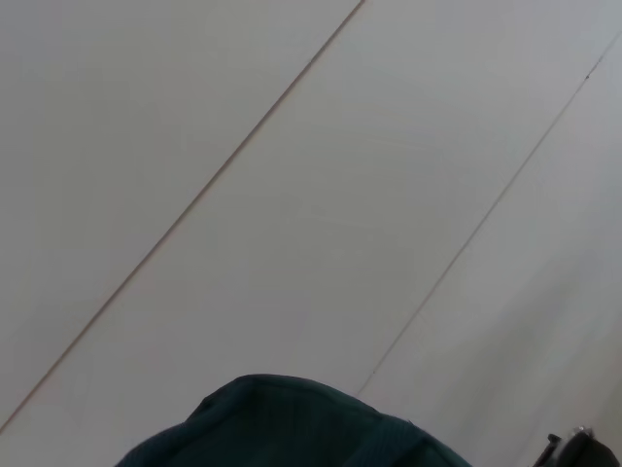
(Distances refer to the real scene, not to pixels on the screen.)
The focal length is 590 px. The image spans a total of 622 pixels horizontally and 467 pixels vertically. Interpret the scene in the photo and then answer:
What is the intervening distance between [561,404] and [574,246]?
47.2 centimetres

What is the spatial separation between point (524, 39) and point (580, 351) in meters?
0.817

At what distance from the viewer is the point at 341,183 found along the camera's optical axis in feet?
1.823

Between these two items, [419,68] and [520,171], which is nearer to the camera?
[419,68]

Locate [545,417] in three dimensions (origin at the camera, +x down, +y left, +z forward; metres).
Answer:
(0.385, -0.510, 1.267)

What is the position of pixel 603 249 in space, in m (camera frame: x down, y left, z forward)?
(0.025, -0.551, 1.105)

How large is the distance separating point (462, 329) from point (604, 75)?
40.8 cm

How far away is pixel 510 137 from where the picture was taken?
72.9cm

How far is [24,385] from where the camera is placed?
1.388ft

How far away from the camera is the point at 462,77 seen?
2.021 ft

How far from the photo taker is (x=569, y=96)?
78.9cm

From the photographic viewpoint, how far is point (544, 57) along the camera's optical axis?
711mm

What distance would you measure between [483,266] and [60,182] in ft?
1.941

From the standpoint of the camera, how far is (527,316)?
98.8cm

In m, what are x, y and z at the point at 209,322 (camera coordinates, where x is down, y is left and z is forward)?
(0.075, 0.083, 0.515)

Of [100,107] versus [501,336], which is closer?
[100,107]

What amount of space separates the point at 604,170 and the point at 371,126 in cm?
59.1

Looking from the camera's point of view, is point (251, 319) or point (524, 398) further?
point (524, 398)

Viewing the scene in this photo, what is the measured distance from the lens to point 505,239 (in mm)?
828

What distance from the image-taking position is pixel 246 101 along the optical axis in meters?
0.451

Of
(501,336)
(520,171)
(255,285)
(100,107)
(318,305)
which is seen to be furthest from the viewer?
(501,336)

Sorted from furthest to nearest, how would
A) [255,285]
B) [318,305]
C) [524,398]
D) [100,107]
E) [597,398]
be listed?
[597,398] → [524,398] → [318,305] → [255,285] → [100,107]

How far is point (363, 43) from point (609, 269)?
2.954 feet
